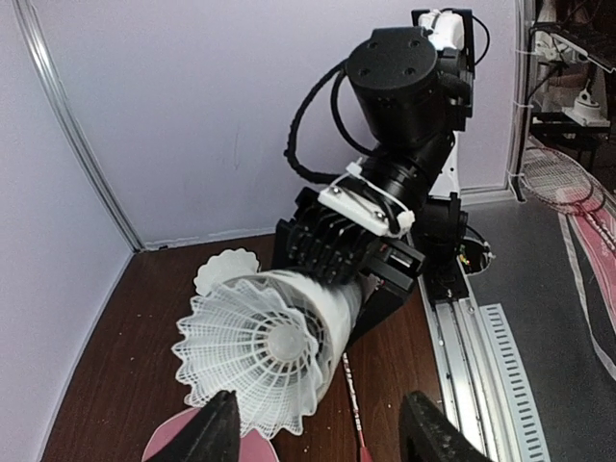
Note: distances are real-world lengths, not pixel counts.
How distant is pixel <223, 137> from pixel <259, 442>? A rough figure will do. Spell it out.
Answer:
Twenty-three inches
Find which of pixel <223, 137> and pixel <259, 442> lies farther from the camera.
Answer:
Pixel <223, 137>
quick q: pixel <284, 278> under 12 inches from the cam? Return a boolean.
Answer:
True
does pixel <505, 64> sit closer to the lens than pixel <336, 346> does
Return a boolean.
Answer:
False
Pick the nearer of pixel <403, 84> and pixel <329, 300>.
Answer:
Pixel <329, 300>
